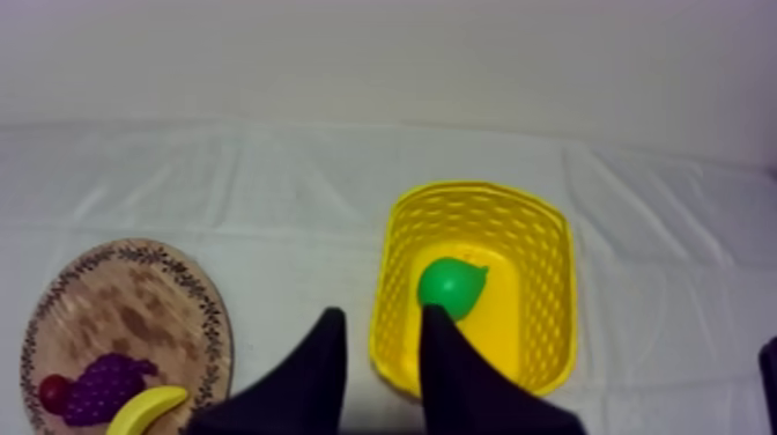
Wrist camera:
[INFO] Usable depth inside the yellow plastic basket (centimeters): 10.3 cm
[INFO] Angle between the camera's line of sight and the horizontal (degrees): 59°
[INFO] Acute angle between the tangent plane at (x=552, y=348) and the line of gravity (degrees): 10°
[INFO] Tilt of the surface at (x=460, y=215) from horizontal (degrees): 85°
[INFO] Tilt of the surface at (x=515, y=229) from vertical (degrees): 9°
